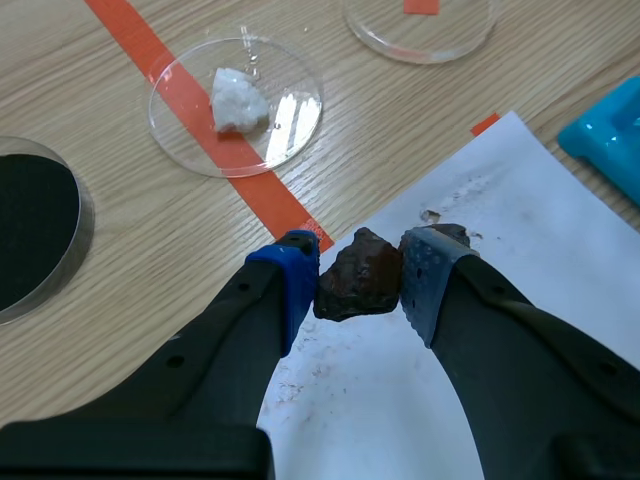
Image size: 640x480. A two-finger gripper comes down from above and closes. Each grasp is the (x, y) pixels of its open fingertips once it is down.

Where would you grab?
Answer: [[193, 110], [288, 99]]

